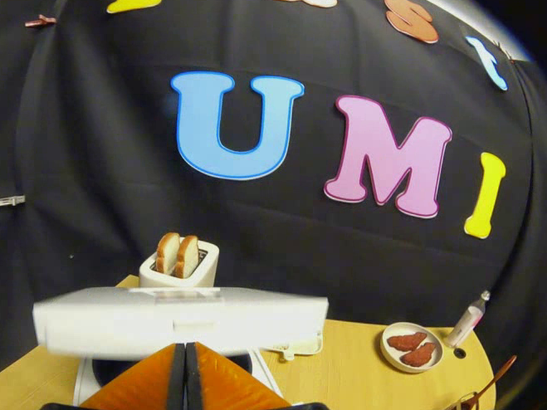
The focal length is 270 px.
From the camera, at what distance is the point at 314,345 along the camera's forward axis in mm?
531

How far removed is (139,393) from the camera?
0.238ft

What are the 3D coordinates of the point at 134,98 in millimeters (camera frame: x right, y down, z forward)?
(-346, -341, 592)

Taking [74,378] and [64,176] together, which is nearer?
[74,378]

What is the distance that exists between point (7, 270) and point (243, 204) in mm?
785

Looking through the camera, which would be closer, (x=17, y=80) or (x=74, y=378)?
(x=74, y=378)

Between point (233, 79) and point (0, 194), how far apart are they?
76.3 centimetres

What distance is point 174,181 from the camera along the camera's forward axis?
2.132 feet

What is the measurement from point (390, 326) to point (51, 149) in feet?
3.708

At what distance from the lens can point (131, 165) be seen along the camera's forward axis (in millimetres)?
616

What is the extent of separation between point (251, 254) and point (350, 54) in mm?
674

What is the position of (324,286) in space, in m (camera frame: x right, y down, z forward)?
(0.159, 0.252, 0.717)

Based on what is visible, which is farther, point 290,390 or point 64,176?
point 64,176

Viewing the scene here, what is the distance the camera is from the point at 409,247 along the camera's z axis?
2.287ft

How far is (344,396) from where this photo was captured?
0.389 meters

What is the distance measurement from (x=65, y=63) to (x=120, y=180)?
18.97 inches

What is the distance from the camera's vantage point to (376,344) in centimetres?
57.2

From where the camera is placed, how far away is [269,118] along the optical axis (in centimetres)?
62.1

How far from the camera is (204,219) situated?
2.189 feet

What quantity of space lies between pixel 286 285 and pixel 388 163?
1.520 ft

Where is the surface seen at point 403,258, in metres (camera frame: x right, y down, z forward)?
(0.398, 0.159, 0.704)
